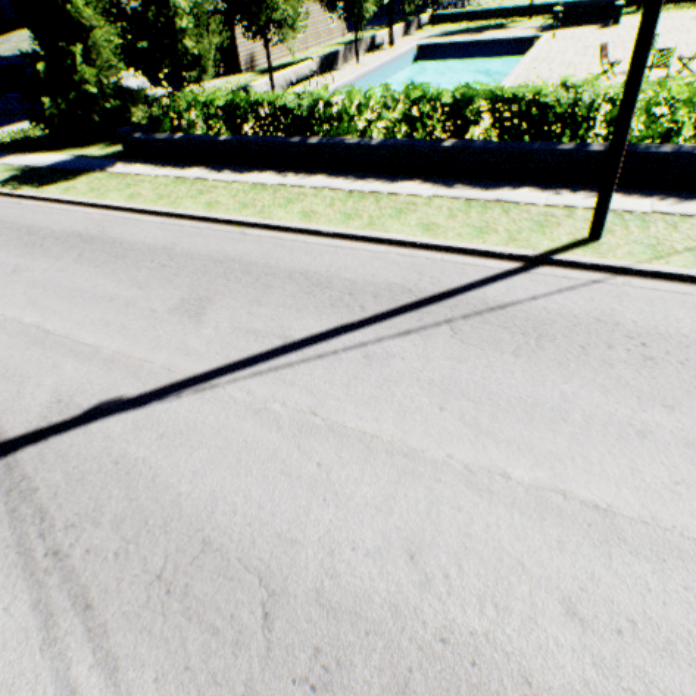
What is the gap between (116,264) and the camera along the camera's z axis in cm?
920

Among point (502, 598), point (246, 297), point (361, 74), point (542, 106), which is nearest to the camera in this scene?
point (502, 598)

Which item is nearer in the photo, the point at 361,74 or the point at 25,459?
the point at 25,459

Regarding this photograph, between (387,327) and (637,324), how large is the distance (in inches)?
130

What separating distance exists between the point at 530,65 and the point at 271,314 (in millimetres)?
20079

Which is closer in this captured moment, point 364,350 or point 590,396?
point 590,396

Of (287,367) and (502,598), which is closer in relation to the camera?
(502,598)

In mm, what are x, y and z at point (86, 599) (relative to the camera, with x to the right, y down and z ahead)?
(-2352, 2237, 4176)

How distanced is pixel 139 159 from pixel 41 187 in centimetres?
306

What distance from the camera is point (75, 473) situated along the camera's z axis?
17.2 ft

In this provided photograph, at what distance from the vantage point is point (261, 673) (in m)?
3.71

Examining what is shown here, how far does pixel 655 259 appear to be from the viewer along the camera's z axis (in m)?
7.59

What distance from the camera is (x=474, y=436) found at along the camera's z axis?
5312 mm

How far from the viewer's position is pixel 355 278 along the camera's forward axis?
8046 mm

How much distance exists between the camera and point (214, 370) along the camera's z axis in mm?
6443

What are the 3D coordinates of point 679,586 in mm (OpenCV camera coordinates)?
(2595, 1866, 4066)

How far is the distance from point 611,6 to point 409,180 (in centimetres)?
2825

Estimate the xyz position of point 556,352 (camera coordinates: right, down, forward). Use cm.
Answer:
(264, 3, 627)

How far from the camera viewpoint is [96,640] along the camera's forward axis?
3.92 metres

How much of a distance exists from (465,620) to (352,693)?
1025mm

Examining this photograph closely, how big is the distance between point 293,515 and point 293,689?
1395 millimetres

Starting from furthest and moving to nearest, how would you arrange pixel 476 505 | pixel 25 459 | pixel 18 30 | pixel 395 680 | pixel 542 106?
pixel 18 30
pixel 542 106
pixel 25 459
pixel 476 505
pixel 395 680

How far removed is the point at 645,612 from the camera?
12.9 ft
